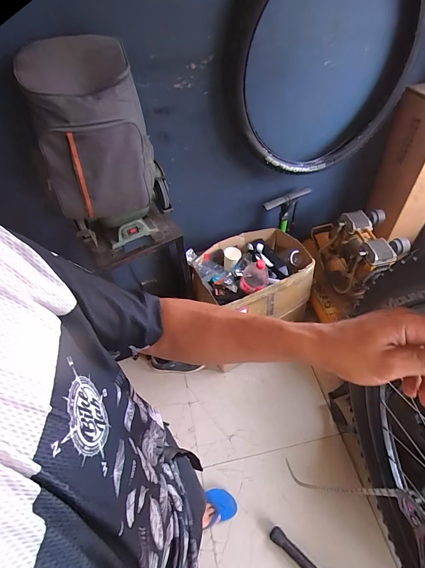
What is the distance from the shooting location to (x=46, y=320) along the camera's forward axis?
0.27 meters

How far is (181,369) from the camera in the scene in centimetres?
145.0

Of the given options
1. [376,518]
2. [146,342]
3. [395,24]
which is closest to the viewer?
[146,342]

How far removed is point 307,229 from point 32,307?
4.663 ft

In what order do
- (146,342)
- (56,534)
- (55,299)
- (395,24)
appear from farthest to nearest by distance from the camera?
1. (395,24)
2. (146,342)
3. (55,299)
4. (56,534)

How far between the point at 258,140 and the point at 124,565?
108.6 cm

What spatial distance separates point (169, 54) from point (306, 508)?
4.872 feet

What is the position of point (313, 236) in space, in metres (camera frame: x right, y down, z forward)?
(0.473, -0.223, 1.493)

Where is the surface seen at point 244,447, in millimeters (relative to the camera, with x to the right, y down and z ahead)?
(131, 661, 1299)

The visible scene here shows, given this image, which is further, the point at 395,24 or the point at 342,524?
the point at 342,524

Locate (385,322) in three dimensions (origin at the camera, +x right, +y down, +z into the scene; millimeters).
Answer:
(155, 34, 287)

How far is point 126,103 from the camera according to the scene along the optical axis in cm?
73.8

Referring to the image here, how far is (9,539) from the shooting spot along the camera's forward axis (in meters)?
0.19

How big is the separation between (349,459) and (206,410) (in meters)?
0.59

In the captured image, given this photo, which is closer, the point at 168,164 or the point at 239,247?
the point at 168,164

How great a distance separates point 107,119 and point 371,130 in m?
0.88

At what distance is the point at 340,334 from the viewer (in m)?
0.30

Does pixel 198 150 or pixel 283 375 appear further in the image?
pixel 283 375

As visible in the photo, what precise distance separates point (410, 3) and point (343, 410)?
1.32 meters

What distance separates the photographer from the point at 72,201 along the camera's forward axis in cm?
84.1

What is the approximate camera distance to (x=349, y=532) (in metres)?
1.06

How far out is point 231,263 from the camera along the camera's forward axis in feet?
4.23

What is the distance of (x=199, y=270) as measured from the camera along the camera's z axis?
1.25 m
